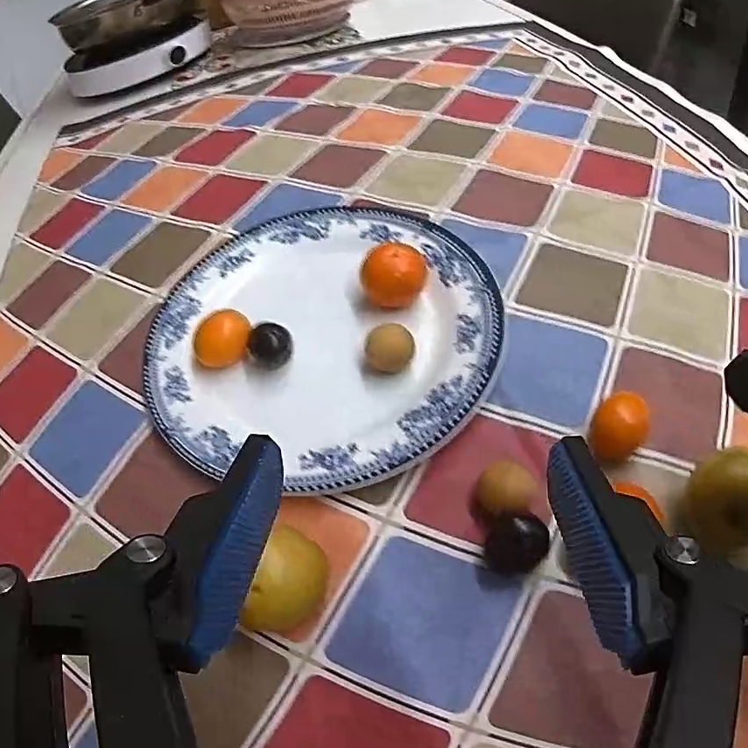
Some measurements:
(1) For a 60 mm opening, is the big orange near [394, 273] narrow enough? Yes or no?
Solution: yes
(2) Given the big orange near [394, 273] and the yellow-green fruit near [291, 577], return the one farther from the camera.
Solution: the big orange
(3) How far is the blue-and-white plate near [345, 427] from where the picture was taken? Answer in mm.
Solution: 266 mm
